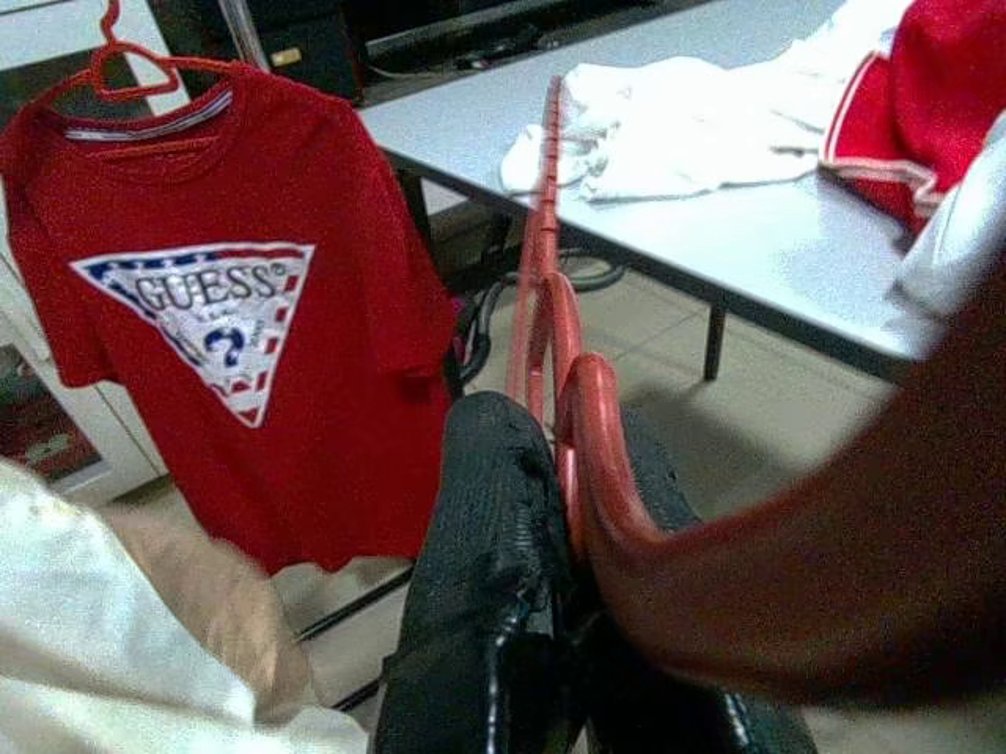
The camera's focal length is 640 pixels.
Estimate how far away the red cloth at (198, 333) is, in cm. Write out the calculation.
Actual size ≈ 39.9 cm
Edge pixels: (56, 362), (440, 286)
Size in the image = sqrt((440 - 56)^2 + (362 - 286)^2) = 391 px
Depth = focal length * actual size / size in the image = 640 * 39.9 / 391 = 65.3 cm
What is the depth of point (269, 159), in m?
0.563
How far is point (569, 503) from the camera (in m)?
0.076
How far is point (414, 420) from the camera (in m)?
0.756
